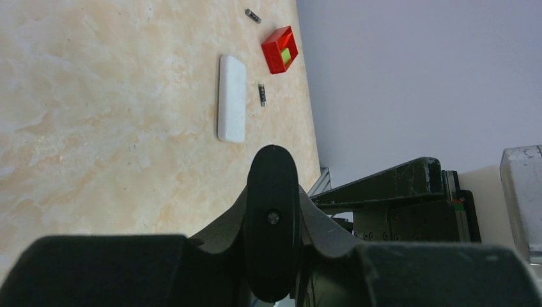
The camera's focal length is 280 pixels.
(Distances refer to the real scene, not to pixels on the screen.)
the spot at pixel [131, 43] ↔ the spot at pixel [422, 120] distance:
69.7 cm
deeper object, the spot at pixel [286, 286] vs the spot at pixel [160, 186]:
the spot at pixel [160, 186]
camera range to the spot at pixel [131, 43]:
29.5 cm
the spot at pixel [422, 120]/the spot at pixel [529, 235] farther from lens:
the spot at pixel [422, 120]
the spot at pixel [306, 231] distance to camera:
9.3 cm
